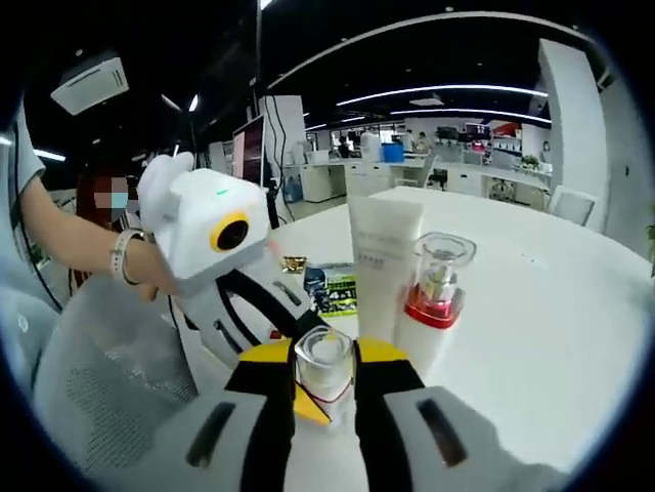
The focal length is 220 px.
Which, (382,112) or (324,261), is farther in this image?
(382,112)

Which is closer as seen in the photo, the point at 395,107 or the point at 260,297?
the point at 260,297

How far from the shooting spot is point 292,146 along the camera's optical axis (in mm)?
4235

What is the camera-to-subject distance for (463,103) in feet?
11.905

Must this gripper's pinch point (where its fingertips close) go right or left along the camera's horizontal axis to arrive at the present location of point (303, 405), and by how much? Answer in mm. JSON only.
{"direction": "left", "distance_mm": 25}

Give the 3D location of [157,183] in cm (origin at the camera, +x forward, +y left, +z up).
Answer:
(9.1, 9.5, 3.5)

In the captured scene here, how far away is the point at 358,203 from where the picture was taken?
0.152 metres

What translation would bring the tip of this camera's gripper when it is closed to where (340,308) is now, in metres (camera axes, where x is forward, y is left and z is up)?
(0.190, -0.011, -0.040)

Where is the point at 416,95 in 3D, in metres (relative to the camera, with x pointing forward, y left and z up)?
(4.060, -2.251, 3.709)

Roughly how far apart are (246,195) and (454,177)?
7.849ft

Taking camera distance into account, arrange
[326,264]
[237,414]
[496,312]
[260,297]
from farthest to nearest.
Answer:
[326,264], [496,312], [260,297], [237,414]

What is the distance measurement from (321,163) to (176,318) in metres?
3.478

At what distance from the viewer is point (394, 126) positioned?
4.913 metres

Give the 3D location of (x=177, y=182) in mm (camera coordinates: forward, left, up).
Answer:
(100, 86, 36)

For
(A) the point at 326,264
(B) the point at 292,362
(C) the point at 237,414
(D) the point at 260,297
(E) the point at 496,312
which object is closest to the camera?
(C) the point at 237,414

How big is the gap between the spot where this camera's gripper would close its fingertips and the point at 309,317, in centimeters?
3.4

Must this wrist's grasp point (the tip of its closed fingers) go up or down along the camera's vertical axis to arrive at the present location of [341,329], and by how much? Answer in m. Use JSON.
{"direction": "down", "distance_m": 0.060}

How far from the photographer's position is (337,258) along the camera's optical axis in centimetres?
46.2

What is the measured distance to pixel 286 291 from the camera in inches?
6.22

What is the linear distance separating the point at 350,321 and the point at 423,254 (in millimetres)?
195

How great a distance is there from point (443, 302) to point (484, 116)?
19.530ft

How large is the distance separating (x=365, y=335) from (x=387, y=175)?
2.704 m

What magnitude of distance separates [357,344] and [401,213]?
0.273ft

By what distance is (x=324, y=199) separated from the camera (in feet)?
13.042

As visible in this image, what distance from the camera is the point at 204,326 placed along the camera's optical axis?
0.115m

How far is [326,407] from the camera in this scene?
11.0cm

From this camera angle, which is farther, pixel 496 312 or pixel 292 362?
pixel 496 312
